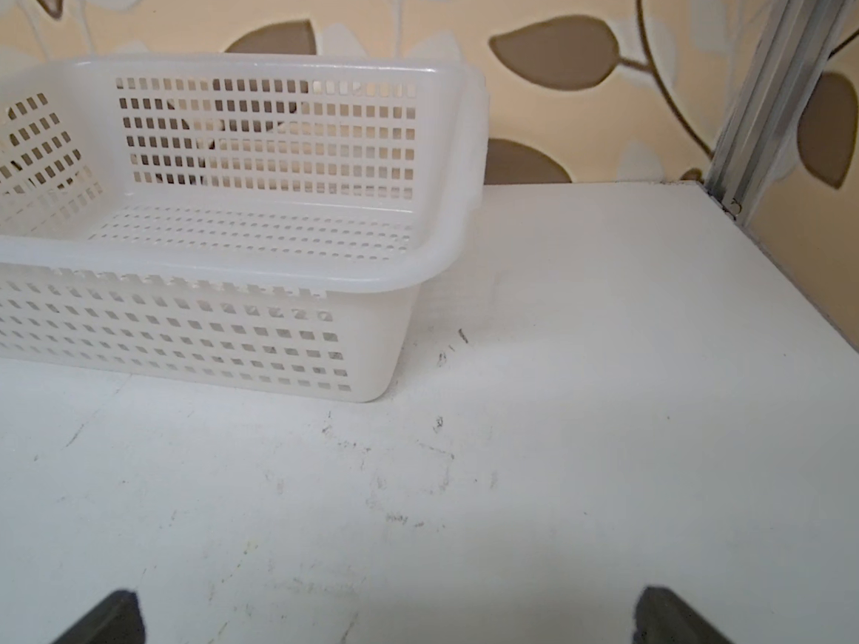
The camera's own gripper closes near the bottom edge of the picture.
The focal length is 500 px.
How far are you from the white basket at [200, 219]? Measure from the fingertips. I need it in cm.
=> That's about 39 cm.
